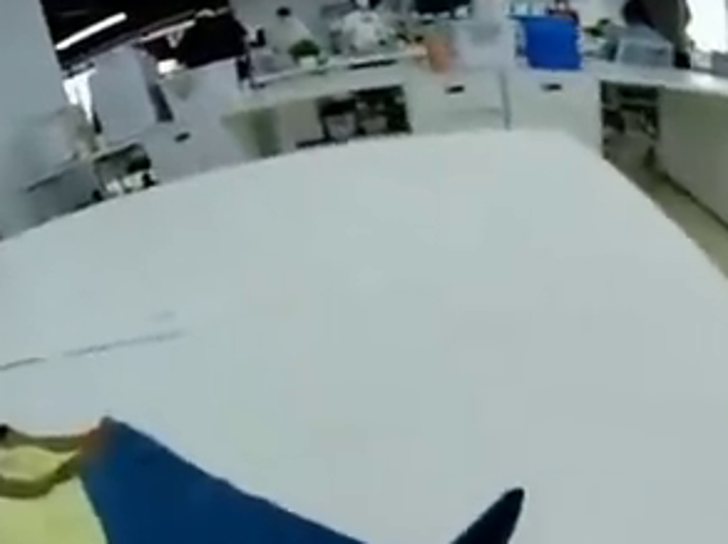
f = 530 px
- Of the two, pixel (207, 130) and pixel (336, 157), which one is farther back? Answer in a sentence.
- That would be pixel (207, 130).
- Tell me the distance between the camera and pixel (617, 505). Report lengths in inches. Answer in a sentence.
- Pixel (617, 505) sits about 8.1 in away.
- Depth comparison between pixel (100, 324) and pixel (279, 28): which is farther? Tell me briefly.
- Looks like pixel (279, 28).
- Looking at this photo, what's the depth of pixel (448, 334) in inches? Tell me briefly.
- Somewhere near 13.8 in.
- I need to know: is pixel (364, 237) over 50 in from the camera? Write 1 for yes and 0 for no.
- 0
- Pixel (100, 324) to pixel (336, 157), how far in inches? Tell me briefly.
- Roughly 19.7 in in a straight line.
